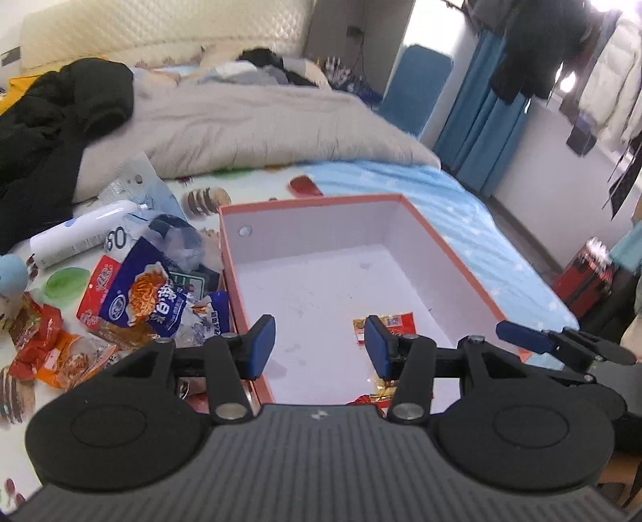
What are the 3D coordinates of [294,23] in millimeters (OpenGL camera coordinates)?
(-164, 1404, -1445)

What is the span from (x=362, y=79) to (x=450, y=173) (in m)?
1.030

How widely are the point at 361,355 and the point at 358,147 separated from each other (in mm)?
550

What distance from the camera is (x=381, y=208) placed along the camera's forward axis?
1.624 feet

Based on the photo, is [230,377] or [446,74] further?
[446,74]

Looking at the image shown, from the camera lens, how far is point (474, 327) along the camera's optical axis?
1.229 ft

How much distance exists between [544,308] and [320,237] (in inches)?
21.28

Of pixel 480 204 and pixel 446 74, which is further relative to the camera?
pixel 446 74

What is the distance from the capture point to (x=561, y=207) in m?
1.568

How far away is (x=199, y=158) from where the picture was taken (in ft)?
1.918

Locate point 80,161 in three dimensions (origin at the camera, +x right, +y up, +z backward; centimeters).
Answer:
(-49.1, 18.4, -44.4)

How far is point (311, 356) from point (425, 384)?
1.059 ft

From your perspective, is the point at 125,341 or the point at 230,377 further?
the point at 125,341

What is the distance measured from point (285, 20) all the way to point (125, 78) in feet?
4.445

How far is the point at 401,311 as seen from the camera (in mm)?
457

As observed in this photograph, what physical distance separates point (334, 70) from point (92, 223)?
6.162ft

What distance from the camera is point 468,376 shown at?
7.7cm

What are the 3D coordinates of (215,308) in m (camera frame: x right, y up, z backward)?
(-0.127, -0.068, -0.341)

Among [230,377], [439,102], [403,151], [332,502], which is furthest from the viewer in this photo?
[439,102]

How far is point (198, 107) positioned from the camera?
670 millimetres

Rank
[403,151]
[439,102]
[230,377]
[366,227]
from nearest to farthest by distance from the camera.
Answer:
[230,377], [366,227], [403,151], [439,102]

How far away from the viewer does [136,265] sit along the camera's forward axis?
30.3cm

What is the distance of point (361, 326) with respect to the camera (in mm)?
423
